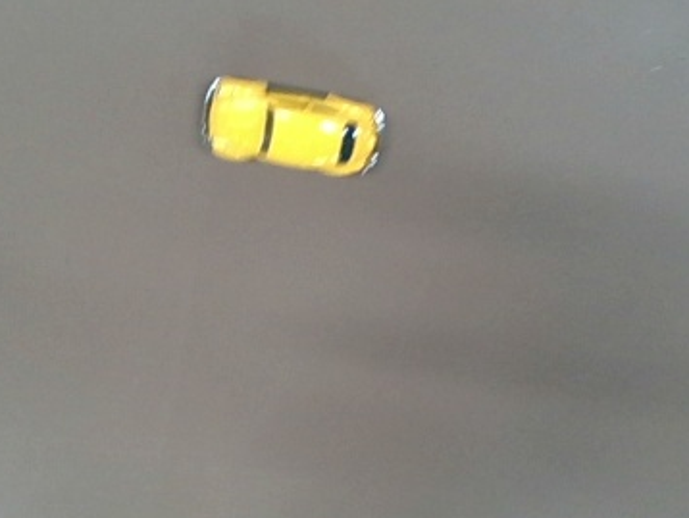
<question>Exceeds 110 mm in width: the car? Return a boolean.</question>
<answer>false</answer>
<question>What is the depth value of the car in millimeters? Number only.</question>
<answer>445</answer>
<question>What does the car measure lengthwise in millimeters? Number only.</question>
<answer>111</answer>
